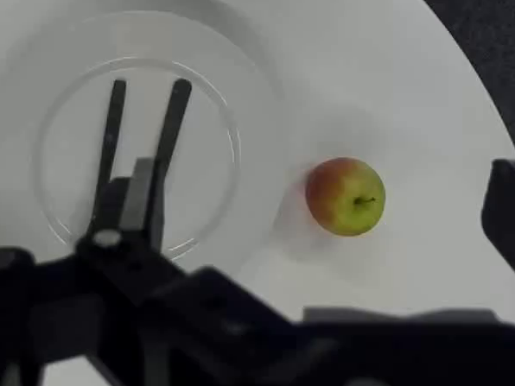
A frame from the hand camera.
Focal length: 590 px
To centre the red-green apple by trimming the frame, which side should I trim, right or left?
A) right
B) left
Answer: B
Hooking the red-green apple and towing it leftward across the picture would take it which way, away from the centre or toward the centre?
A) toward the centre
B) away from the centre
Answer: A
